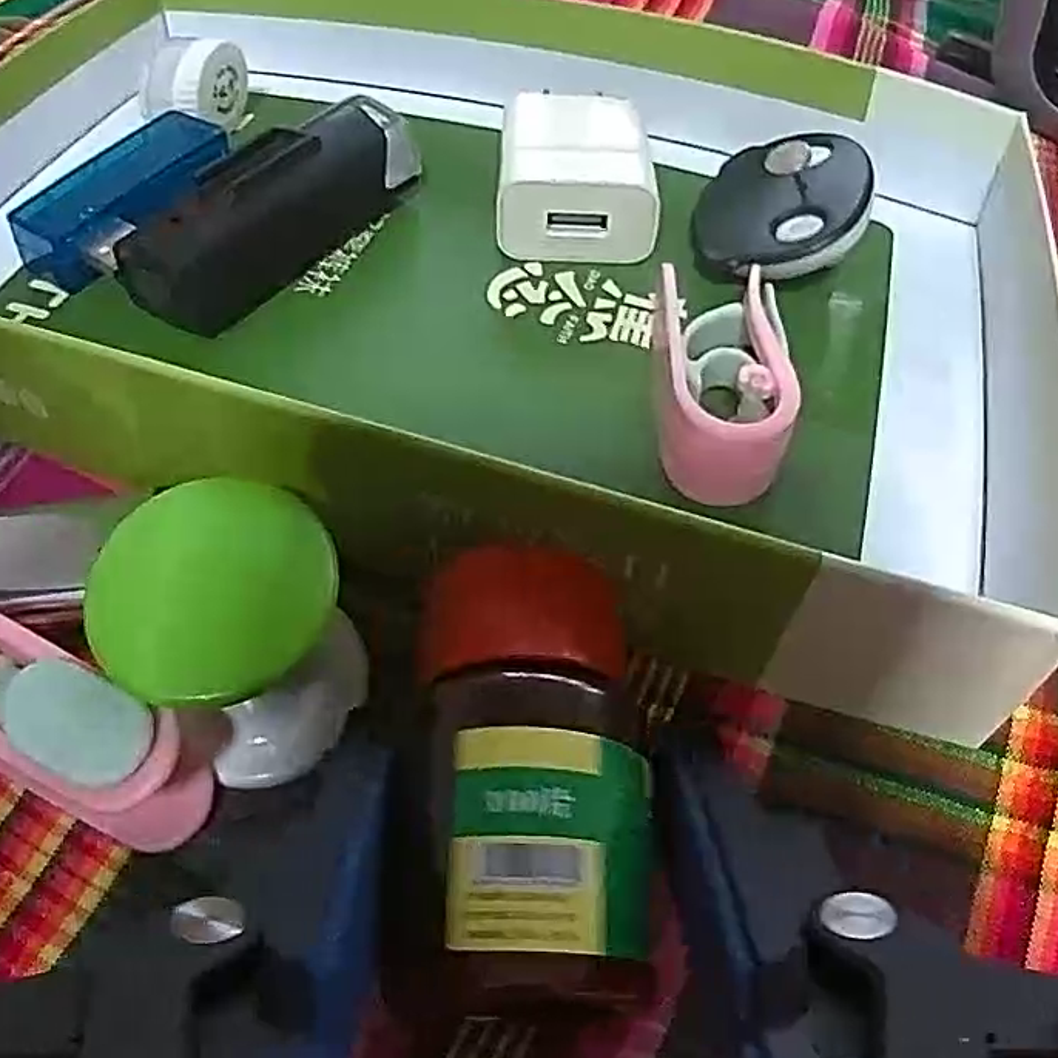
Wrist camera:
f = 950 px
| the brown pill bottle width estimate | 25 millimetres |
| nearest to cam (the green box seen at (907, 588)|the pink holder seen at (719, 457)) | the green box |
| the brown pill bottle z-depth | 96 millimetres |
